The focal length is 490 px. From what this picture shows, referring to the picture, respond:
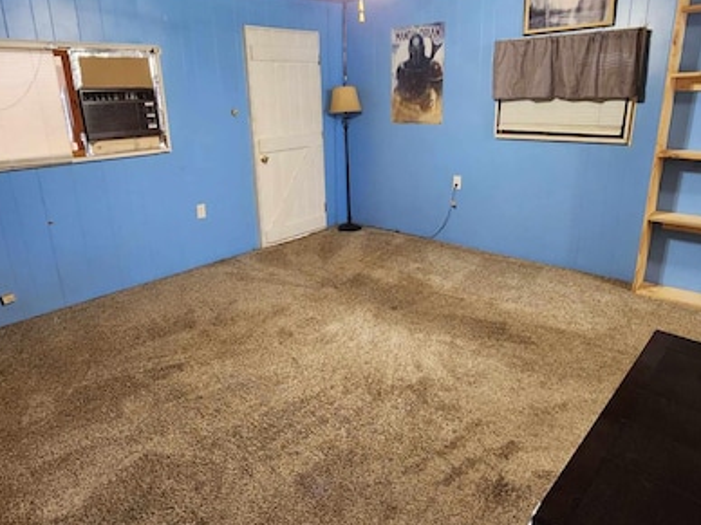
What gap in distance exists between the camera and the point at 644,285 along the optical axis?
3.49 m

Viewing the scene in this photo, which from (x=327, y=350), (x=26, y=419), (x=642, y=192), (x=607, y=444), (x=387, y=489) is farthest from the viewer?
(x=642, y=192)

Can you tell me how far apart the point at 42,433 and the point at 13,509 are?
1.45 feet

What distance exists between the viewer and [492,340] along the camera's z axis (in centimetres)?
287

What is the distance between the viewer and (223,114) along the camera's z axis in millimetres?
4035

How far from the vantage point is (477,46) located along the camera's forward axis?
3.94 metres

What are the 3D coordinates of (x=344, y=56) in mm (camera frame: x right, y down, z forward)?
(-65, -2088, 4856)

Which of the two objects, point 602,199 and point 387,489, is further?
point 602,199

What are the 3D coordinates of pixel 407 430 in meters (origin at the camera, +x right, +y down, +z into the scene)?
(0.25, 0.72, 2.13)

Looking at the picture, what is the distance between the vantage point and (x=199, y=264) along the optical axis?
4.18 metres

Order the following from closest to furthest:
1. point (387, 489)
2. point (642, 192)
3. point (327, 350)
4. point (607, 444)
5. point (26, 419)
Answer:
1. point (607, 444)
2. point (387, 489)
3. point (26, 419)
4. point (327, 350)
5. point (642, 192)

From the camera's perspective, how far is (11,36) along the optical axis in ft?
9.36

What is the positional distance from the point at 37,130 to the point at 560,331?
3.50m

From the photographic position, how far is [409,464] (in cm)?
194

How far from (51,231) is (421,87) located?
3.20 meters

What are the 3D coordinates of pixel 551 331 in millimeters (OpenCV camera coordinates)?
(1214, 410, 2958)

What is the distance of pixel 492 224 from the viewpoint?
4274 mm

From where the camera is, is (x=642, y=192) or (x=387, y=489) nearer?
(x=387, y=489)

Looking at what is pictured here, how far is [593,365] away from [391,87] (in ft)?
10.3

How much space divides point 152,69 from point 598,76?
3164 millimetres

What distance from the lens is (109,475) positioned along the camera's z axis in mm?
1924

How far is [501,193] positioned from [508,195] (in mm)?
65

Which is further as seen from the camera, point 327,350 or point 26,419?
point 327,350
